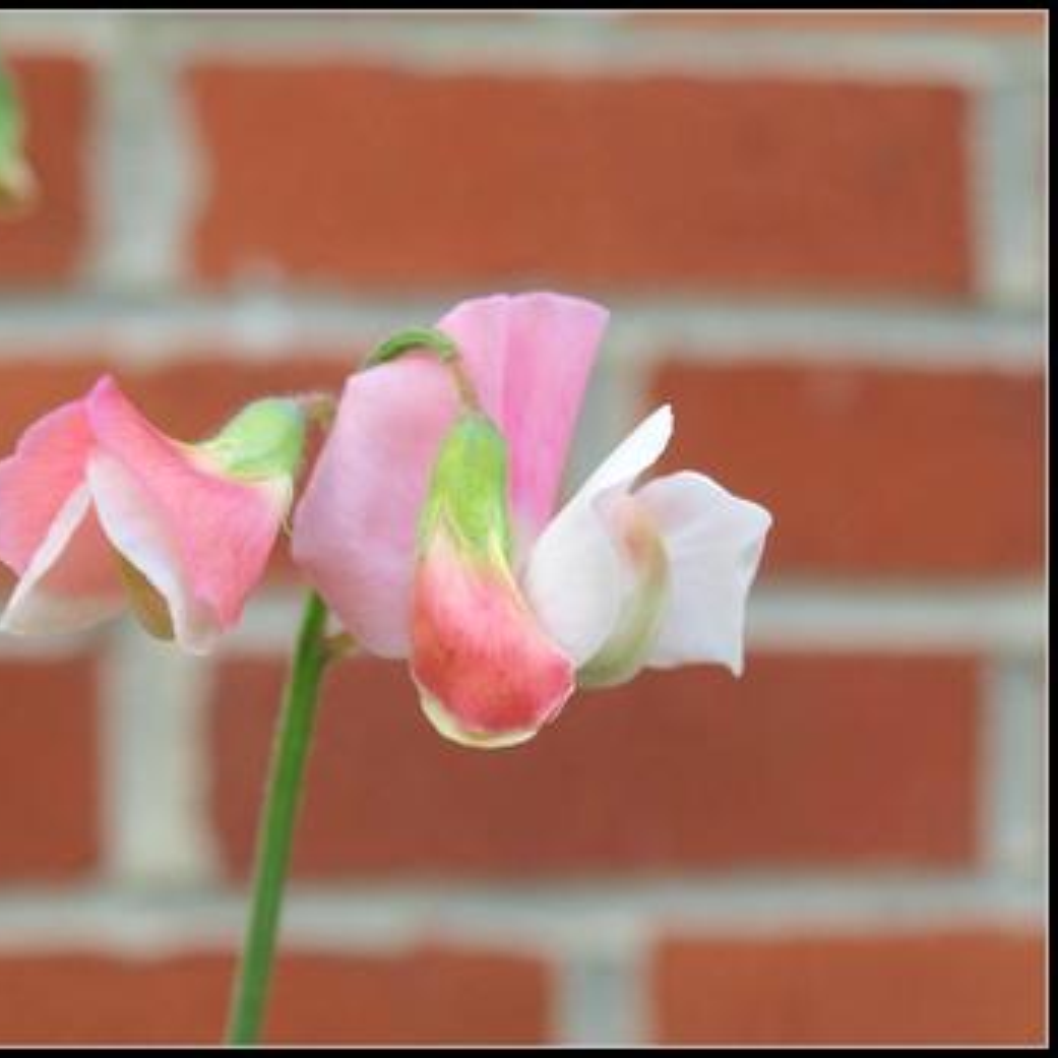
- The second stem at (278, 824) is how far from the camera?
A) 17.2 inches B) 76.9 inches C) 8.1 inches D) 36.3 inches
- A)
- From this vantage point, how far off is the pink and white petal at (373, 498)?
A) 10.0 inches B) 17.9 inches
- B)
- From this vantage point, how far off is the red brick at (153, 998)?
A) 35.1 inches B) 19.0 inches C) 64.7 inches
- A)
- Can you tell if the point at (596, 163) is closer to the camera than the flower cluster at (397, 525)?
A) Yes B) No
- B)
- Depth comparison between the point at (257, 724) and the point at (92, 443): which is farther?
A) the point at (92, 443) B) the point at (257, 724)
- B)
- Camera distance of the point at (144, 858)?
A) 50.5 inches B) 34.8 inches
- B)
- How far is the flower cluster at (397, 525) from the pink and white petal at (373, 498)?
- 0.2 inches
